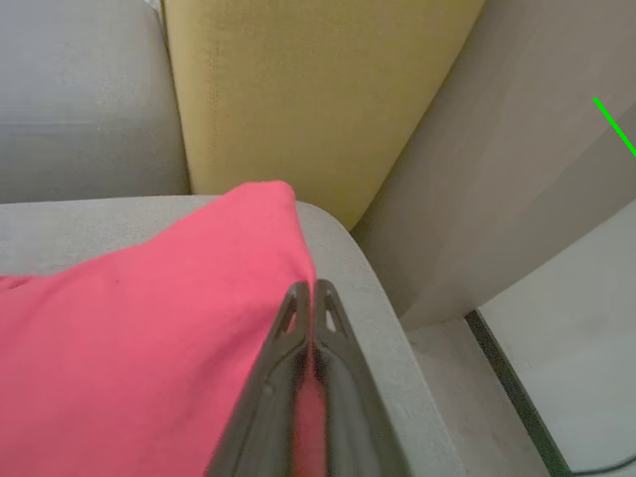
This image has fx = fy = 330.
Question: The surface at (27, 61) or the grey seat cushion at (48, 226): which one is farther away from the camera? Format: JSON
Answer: {"result": "surface at (27, 61)"}

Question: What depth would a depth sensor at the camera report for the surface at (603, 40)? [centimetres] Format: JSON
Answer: {"result_cm": 29.5}

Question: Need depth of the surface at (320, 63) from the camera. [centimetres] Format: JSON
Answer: {"result_cm": 32.9}

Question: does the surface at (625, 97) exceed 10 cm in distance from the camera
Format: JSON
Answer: {"result": true}

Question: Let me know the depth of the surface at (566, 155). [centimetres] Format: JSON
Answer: {"result_cm": 33.2}

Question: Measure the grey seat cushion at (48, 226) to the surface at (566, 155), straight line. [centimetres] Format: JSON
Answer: {"result_cm": 48.5}

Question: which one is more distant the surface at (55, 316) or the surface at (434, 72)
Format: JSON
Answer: {"result": "surface at (434, 72)"}

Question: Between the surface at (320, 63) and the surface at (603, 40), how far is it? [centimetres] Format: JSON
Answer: {"result_cm": 25.3}

